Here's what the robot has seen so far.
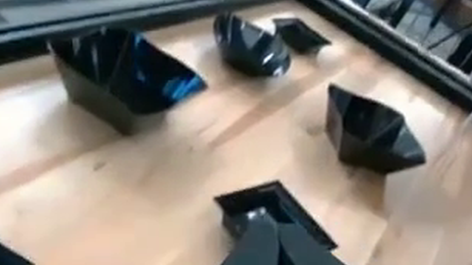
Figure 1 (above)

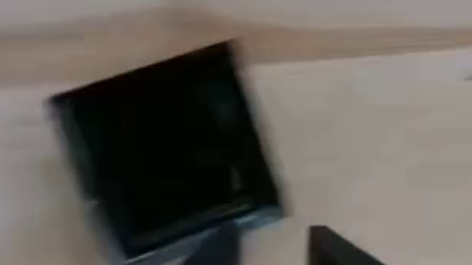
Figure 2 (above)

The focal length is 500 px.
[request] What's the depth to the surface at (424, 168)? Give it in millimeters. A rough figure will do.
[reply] 205 mm.
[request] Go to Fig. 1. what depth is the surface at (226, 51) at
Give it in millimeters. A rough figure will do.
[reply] 483 mm.
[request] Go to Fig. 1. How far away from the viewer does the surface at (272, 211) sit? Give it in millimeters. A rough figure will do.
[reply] 327 mm.
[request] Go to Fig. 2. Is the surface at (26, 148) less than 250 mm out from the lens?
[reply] Yes.
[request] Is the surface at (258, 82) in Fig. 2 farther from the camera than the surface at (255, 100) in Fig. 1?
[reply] No.
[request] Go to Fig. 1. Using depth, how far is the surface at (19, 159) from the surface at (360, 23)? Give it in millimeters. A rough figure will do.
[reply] 590 mm.
